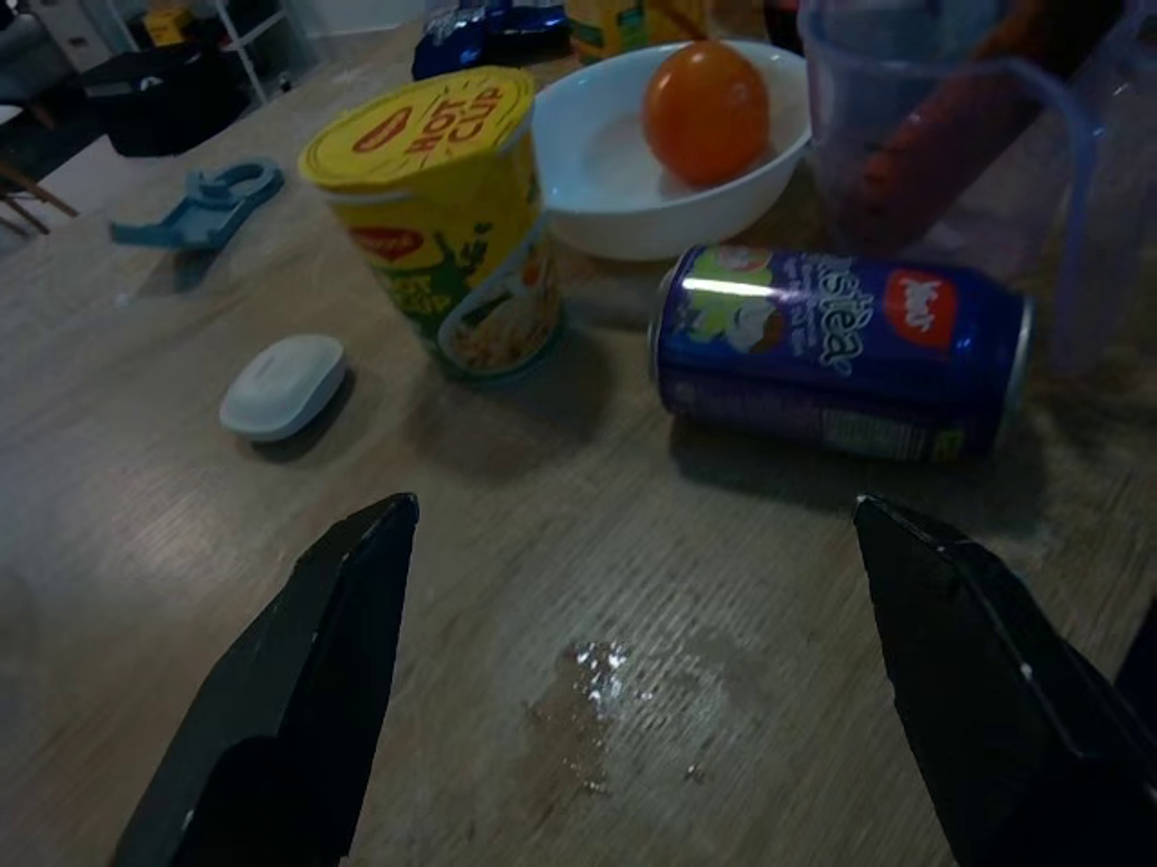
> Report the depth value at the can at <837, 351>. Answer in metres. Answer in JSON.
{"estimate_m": 0.229}
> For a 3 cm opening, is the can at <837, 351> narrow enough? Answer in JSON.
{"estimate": false}
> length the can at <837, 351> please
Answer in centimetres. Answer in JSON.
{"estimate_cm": 11.8}
